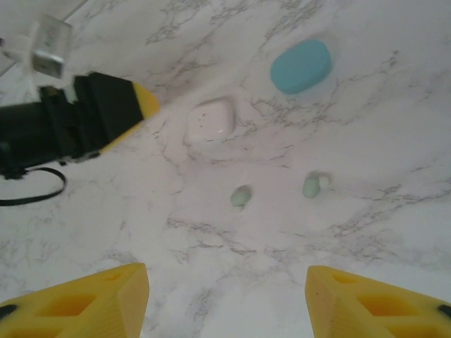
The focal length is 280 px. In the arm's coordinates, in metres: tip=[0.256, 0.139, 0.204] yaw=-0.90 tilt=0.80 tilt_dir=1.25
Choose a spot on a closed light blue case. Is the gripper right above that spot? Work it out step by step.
Closed light blue case: pixel (301, 65)
Going straight down, the gripper lands at: (329, 242)
Offset right in the picture ≈ -0.010 m
Offset up in the picture ≈ 0.169 m
Picture right, in the arm's axes = (cos(yaw), sin(yaw)) = (cos(-0.90), sin(-0.90)) = (0.622, -0.783)
Picture up, in the arm's axes = (-sin(yaw), cos(yaw)) = (0.783, 0.622)
Move = offset right × picture right + offset up × picture up = -0.010 × (0.622, -0.783) + 0.169 × (0.783, 0.622) = (0.126, 0.113) m
Target = tip + move = (0.256, 0.139) + (0.126, 0.113) = (0.382, 0.252) m
Distance to move = √(0.126² + 0.113²) = 0.169 m
Lined up (within 0.02 m)? 0.169 ≥ 0.02, so no
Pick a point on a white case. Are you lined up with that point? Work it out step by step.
White case: pixel (211, 119)
Going straight down, the gripper lands at: (329, 242)
Offset right in the picture ≈ -0.116 m
Offset up in the picture ≈ 0.135 m
Picture right, in the arm's axes = (cos(yaw), sin(yaw)) = (cos(-0.90), sin(-0.90)) = (0.622, -0.783)
Picture up, in the arm's axes = (-sin(yaw), cos(yaw)) = (0.783, 0.622)
Move = offset right × picture right + offset up × picture up = -0.116 × (0.622, -0.783) + 0.135 × (0.783, 0.622) = (0.034, 0.175) m
Target = tip + move = (0.256, 0.139) + (0.034, 0.175) = (0.290, 0.314) m
Distance to move = √(0.034² + 0.175²) = 0.178 m
Lined up (within 0.02 m)? 0.178 ≥ 0.02, so no
